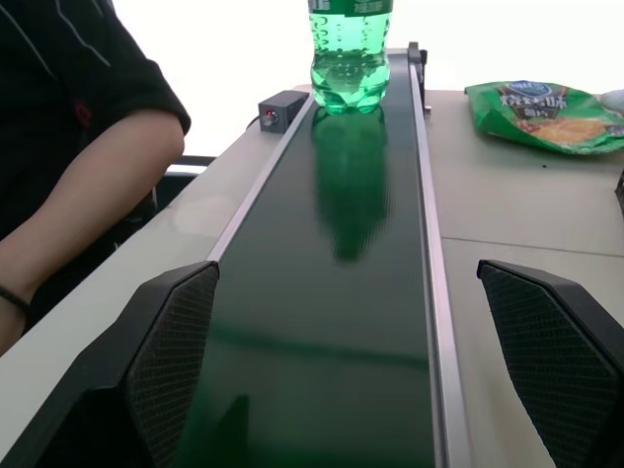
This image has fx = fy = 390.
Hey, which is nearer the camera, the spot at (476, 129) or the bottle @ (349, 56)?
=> the bottle @ (349, 56)
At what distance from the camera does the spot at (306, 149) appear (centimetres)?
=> approximately 25.1 cm
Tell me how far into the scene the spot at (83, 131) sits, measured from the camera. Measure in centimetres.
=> approximately 49.1 cm
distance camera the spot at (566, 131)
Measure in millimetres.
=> approximately 374 mm
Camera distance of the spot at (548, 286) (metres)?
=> approximately 0.075 m
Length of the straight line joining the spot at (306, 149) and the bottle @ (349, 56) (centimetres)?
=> approximately 9.3 cm
